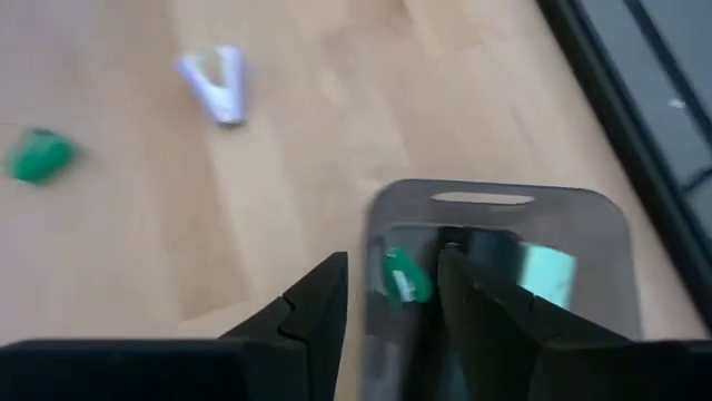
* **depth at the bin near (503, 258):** 20.1 cm
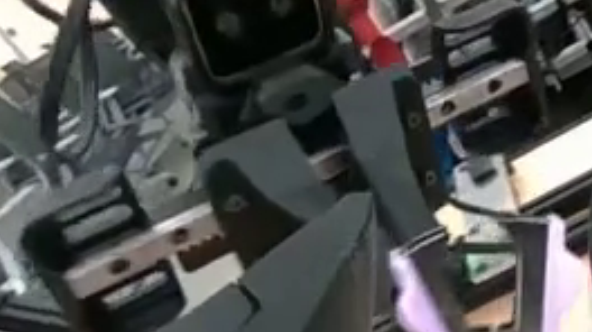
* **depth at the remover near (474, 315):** 17.9 cm
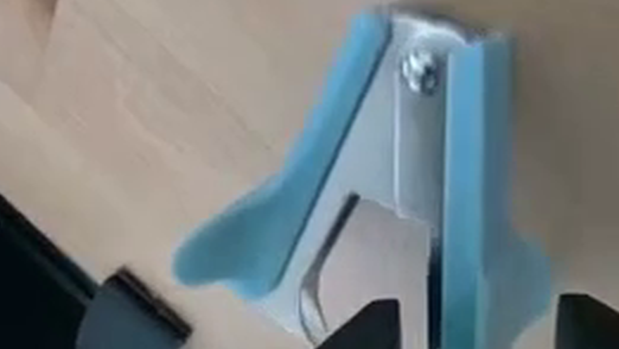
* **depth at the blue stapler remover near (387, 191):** 10.2 cm
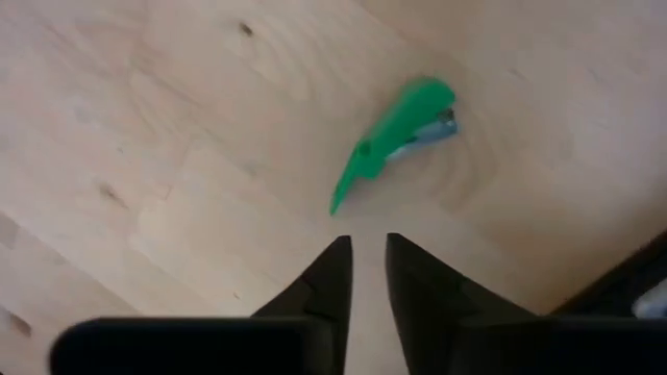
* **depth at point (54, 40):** 17.5 cm
